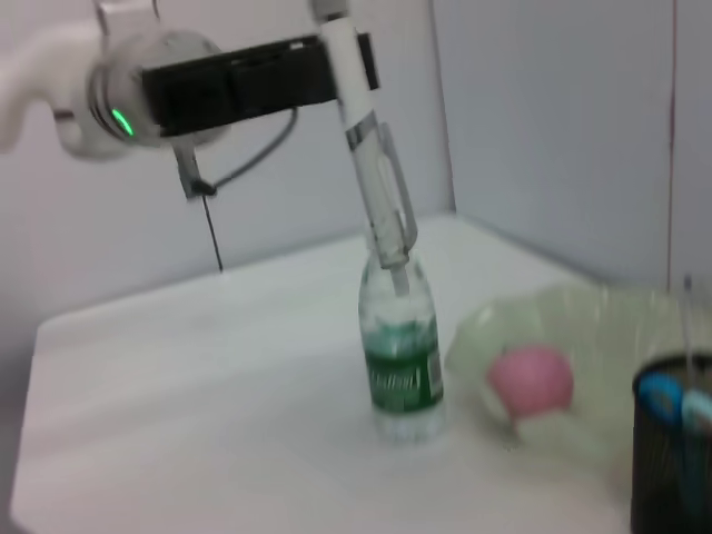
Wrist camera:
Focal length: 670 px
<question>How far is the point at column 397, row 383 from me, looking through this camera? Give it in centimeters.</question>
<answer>51.0 cm</answer>
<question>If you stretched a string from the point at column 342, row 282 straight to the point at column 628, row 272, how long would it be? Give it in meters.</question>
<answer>0.337 m</answer>
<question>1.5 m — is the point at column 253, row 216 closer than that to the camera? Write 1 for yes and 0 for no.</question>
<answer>1</answer>
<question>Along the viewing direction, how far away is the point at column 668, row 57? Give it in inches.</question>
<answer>23.2 in</answer>
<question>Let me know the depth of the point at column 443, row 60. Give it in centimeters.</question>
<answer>94.8 cm</answer>
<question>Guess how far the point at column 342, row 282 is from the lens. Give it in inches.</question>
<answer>33.6 in</answer>
